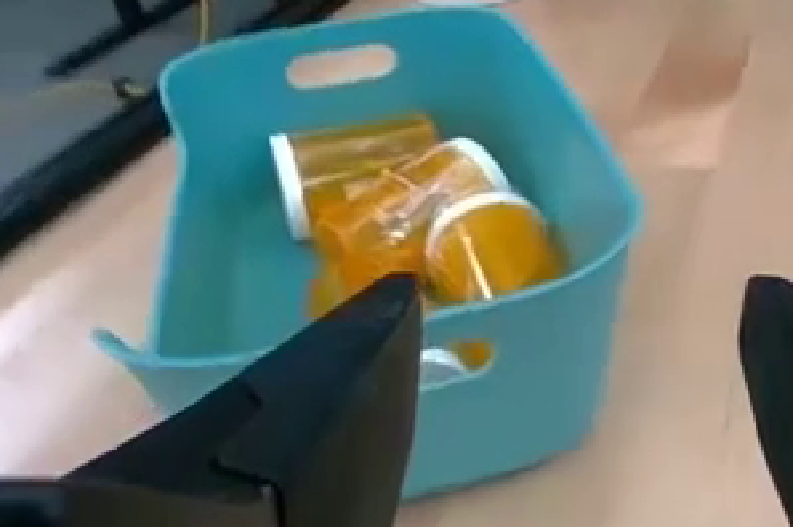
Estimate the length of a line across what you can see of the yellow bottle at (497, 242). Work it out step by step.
True size ≈ 4.6 cm
Endpoints: (426, 266), (548, 226)
Size in the image = sqrt((548 - 426)^2 + (266 - 226)^2) = 128 px
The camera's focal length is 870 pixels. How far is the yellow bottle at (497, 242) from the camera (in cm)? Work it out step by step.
Depth = focal length * true size / size in the image = 870 * 4.6 / 128 = 31.3 cm
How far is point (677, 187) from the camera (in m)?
0.403
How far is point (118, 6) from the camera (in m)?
2.880
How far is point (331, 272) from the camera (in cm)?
31.3
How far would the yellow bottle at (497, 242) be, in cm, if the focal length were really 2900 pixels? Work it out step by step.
Depth = focal length * true size / size in the image = 2900 * 4.6 / 128 = 104.2 cm
